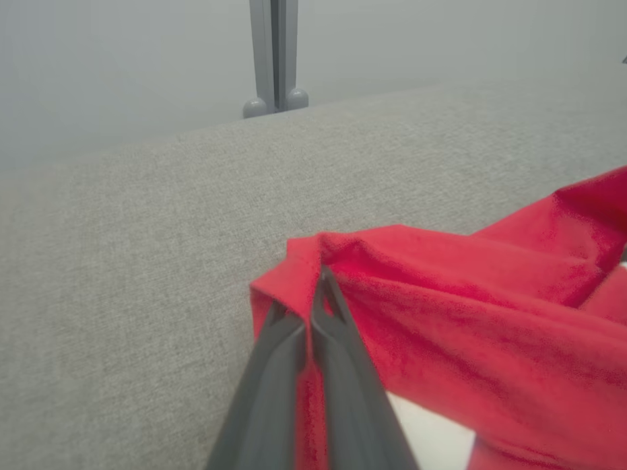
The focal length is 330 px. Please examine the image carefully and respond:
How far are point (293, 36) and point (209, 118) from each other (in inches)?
6.75

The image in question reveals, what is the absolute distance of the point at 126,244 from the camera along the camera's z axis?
158 millimetres

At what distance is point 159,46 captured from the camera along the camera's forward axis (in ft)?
1.382

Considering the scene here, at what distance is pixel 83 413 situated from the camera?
105mm

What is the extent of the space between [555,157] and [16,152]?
1.957ft

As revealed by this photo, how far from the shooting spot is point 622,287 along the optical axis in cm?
10.7

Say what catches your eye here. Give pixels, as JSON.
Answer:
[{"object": "red cloth", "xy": [489, 368]}]

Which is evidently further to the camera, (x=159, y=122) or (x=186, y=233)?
(x=159, y=122)

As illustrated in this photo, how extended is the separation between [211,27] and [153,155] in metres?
0.304

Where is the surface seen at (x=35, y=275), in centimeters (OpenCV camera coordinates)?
(-12.5, 1.8, 14.5)

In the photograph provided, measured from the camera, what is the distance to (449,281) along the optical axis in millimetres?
111

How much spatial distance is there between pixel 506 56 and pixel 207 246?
76.5cm

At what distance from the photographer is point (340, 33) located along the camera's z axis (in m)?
0.513

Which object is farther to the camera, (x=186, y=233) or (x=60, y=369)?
(x=186, y=233)

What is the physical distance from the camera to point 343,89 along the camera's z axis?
0.585 meters

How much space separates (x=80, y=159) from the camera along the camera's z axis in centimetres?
21.6

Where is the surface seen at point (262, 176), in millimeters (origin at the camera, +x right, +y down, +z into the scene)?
(-30, -35, 200)

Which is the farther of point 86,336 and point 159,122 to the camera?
point 159,122
